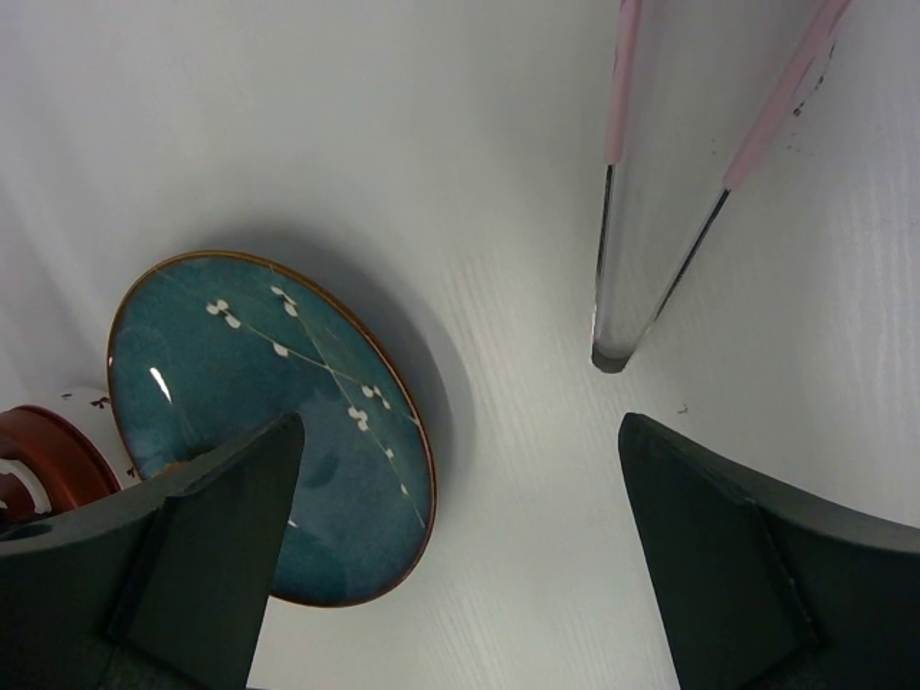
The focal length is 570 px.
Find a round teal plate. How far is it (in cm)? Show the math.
Pixel: (224, 341)
Opposite edges: (132, 289), (421, 552)
Size in the image = √((421 - 132)² + (552 - 289)²) = 391 px
Real size ≈ 20.6 cm
Depth = focal length × real size / size in the image = 570 × 20.6 / 391 = 30.0 cm
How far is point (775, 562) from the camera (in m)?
0.08
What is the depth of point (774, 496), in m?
0.09
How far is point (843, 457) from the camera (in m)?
0.22
